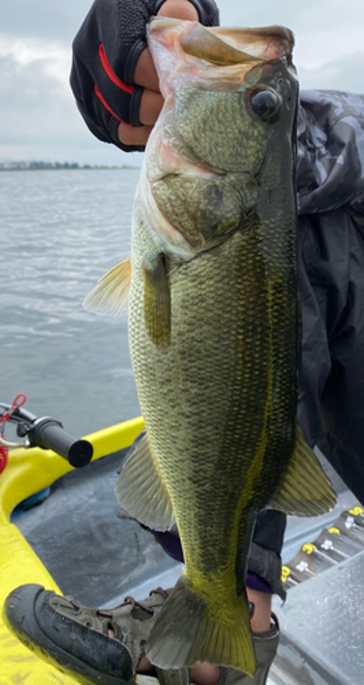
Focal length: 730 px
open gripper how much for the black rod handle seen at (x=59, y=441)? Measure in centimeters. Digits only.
2.4
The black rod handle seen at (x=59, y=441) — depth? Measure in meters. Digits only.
0.749
